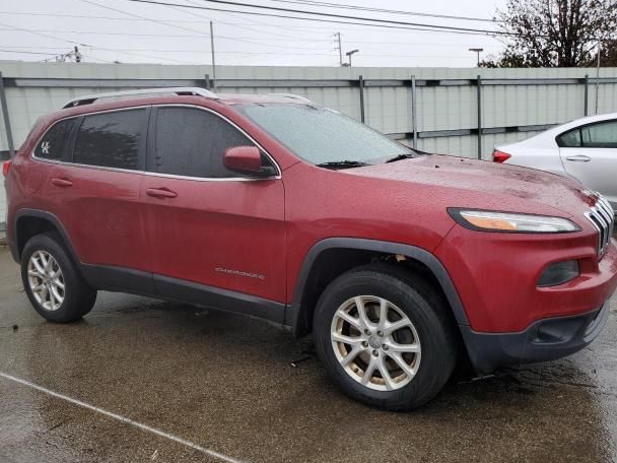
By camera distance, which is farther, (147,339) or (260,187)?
(147,339)

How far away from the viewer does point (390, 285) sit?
2877 millimetres

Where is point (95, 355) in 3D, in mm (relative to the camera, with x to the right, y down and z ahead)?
(-1488, 870, 4024)

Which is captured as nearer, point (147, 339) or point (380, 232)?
point (380, 232)

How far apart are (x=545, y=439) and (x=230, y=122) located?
96.4 inches

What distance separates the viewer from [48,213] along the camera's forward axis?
449 centimetres

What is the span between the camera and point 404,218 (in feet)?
9.26

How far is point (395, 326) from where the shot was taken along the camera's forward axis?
2.91 metres

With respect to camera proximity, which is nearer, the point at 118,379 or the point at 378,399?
the point at 378,399

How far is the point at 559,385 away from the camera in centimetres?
328

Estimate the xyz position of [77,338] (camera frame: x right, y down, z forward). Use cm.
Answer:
(-176, 82, 439)

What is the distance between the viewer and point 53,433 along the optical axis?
2.98 meters

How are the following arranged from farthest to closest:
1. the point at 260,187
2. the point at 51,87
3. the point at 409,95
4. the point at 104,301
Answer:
1. the point at 409,95
2. the point at 51,87
3. the point at 104,301
4. the point at 260,187

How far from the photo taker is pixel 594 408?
299cm

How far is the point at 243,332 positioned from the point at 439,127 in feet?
30.5

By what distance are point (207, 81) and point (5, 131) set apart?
3.24 m

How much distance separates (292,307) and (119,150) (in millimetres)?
1834

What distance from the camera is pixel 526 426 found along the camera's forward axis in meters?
2.86

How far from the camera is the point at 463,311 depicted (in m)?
2.74

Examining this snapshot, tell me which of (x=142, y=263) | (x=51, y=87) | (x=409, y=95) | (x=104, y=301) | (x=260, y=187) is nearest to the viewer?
(x=260, y=187)

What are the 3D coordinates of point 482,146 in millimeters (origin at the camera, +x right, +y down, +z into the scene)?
(4008, -1952, 13242)

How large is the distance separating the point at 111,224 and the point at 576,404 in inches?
124

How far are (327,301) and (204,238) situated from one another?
37.2 inches
